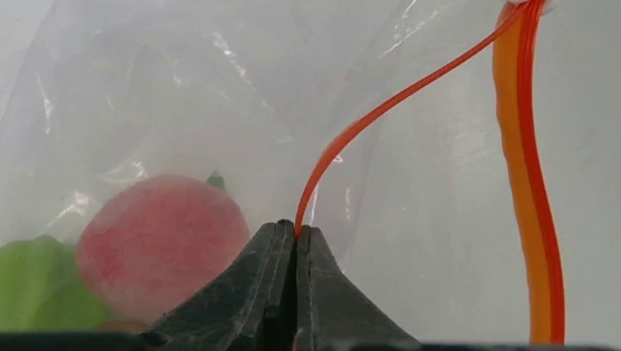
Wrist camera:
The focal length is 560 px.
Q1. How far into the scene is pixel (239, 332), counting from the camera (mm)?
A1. 77

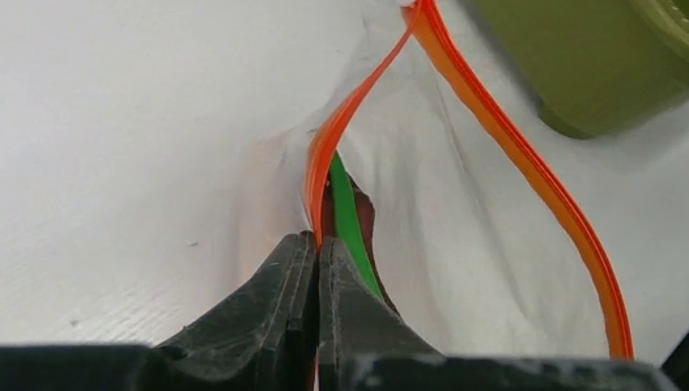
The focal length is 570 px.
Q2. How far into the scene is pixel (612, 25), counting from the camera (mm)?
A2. 408

